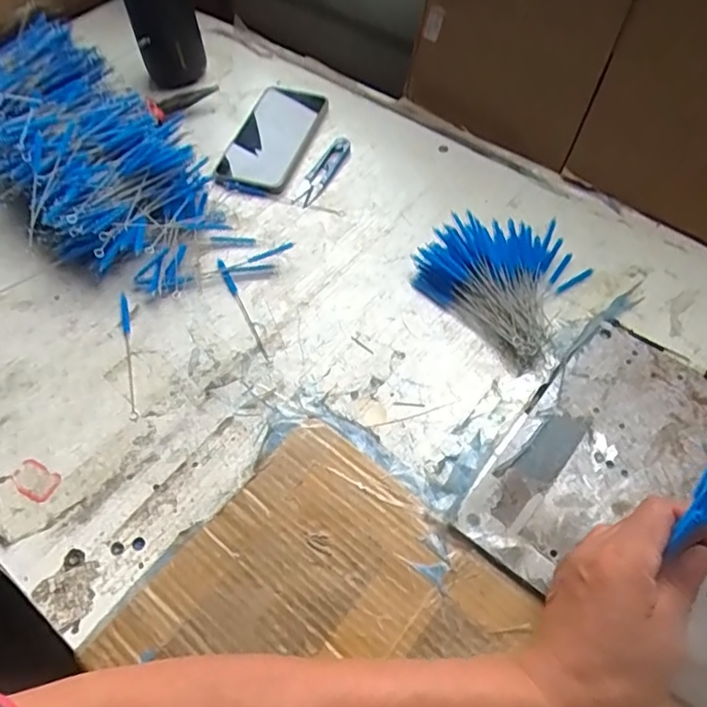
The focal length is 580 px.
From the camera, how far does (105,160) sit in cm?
54.3

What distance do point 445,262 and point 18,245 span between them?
0.403 meters

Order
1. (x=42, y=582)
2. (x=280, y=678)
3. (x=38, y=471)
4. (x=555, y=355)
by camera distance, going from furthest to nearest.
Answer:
(x=555, y=355), (x=38, y=471), (x=42, y=582), (x=280, y=678)

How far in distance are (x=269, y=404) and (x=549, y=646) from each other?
25.9 cm

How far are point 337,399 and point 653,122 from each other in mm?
416

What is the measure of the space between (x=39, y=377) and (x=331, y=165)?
0.357 metres

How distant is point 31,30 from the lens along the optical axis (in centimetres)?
62.0

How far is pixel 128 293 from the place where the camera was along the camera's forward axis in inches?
21.00

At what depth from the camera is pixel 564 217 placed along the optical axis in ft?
1.913

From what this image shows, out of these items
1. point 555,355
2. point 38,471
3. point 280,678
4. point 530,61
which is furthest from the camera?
point 530,61

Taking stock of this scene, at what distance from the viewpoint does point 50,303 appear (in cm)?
52.7

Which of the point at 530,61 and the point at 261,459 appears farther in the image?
the point at 530,61

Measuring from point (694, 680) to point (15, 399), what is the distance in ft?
1.700

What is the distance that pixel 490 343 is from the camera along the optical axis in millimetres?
499

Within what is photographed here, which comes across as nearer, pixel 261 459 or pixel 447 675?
pixel 447 675

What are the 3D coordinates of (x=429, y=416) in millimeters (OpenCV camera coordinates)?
(61, 50, 461)

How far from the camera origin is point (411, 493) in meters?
0.421

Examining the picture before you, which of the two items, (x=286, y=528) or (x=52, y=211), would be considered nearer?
(x=286, y=528)

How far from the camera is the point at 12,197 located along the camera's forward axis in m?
0.554

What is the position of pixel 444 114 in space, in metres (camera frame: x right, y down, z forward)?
(0.109, -0.285, 0.694)

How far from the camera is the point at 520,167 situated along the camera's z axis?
0.629 m

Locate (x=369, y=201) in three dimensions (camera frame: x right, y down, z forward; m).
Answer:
(0.017, -0.157, 0.600)

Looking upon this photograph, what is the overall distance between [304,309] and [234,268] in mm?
81
